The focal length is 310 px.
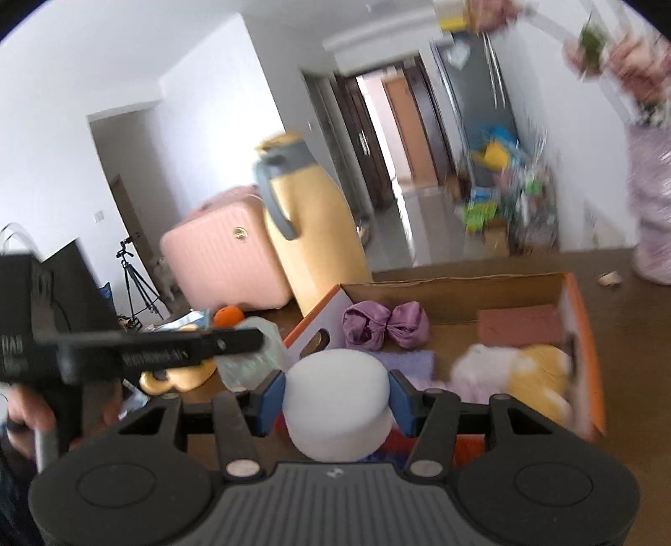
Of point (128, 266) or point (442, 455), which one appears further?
point (128, 266)

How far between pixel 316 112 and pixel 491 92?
1.87m

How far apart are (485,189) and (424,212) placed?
110.1 centimetres

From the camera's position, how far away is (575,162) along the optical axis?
99.7 cm

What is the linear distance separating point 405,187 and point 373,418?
4.99 m

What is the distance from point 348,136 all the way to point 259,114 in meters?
1.60

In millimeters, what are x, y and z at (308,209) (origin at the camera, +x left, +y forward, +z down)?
(41, 429, -133)

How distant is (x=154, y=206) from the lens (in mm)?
3423

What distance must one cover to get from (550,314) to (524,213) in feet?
5.58

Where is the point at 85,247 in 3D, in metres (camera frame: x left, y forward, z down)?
(2.140, 1.986, -0.476)

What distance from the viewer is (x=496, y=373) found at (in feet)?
0.81

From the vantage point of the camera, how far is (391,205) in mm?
4245

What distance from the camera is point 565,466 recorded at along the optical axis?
0.05 metres

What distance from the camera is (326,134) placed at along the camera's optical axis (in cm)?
318.0

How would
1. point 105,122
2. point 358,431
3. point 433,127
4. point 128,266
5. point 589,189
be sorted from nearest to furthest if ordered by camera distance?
point 358,431, point 589,189, point 128,266, point 105,122, point 433,127

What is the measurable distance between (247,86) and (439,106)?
264.6 cm

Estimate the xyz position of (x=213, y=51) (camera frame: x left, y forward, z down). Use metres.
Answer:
(1.183, 2.091, -2.415)

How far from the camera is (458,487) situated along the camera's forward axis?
0.161 feet

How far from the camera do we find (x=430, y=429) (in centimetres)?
7.3

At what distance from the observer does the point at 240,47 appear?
2020 millimetres

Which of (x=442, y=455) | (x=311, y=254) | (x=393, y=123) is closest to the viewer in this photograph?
(x=442, y=455)

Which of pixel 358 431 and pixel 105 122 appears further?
pixel 105 122

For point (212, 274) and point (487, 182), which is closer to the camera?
point (212, 274)
